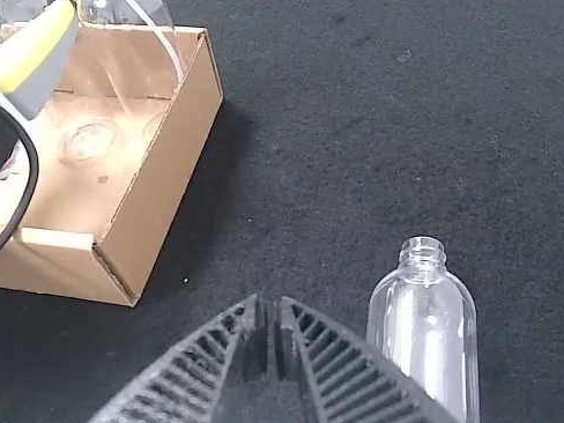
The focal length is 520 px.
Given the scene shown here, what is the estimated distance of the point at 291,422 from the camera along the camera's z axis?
0.678 feet

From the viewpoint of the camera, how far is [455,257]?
24.0 cm

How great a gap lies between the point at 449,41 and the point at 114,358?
26.6 cm

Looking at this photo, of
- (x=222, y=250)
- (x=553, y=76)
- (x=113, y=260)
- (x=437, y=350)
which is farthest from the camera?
(x=553, y=76)

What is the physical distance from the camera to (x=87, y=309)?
0.250m

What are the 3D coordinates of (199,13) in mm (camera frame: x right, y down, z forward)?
(-59, -142, 382)

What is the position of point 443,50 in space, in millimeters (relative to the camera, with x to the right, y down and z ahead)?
(100, -100, 324)

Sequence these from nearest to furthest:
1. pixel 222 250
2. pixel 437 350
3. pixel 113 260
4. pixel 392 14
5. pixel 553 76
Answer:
pixel 437 350 → pixel 113 260 → pixel 222 250 → pixel 553 76 → pixel 392 14

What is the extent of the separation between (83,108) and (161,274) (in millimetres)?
139

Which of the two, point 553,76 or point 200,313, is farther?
point 553,76

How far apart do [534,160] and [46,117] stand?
286 mm

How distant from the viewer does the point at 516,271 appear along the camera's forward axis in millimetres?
231

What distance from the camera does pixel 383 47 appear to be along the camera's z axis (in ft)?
1.094

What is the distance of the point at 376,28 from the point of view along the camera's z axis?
1.136 ft

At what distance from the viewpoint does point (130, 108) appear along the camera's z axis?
329mm

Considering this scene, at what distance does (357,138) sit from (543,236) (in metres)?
0.108

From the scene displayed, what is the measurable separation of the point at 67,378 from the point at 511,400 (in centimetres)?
18.5

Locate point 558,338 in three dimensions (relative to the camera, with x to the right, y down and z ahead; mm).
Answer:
(114, 52, 212)

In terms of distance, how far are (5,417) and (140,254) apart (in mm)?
87

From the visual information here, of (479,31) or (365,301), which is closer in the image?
(365,301)

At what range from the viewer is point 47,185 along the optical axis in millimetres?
300

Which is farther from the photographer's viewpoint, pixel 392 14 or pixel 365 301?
pixel 392 14

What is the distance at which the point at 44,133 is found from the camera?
1.070 feet
